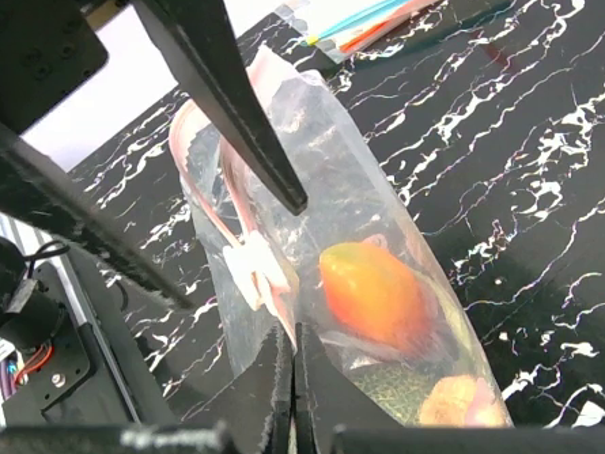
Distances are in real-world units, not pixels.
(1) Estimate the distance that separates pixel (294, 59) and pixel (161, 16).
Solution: About 62.6 cm apart.
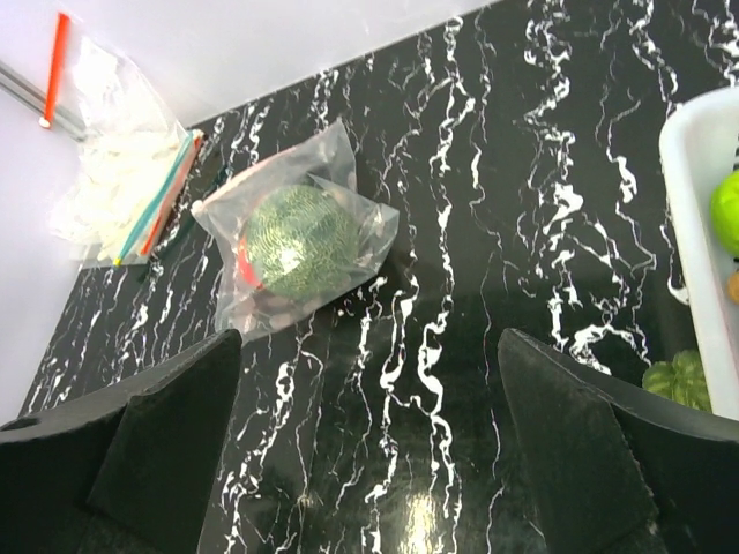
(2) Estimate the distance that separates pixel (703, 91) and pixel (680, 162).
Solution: About 20.0 cm apart.
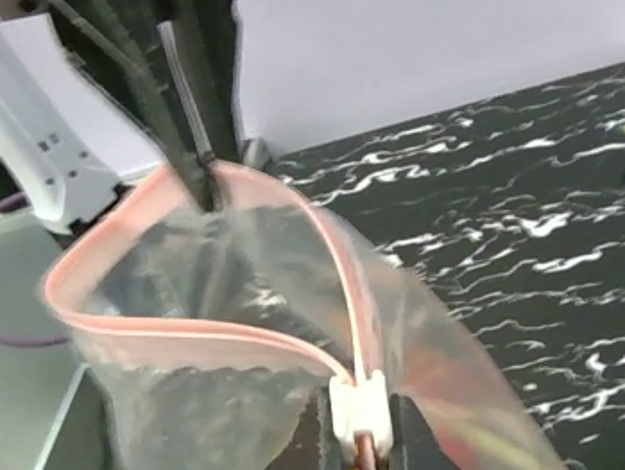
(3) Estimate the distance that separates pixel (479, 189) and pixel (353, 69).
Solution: About 25.9 cm apart.
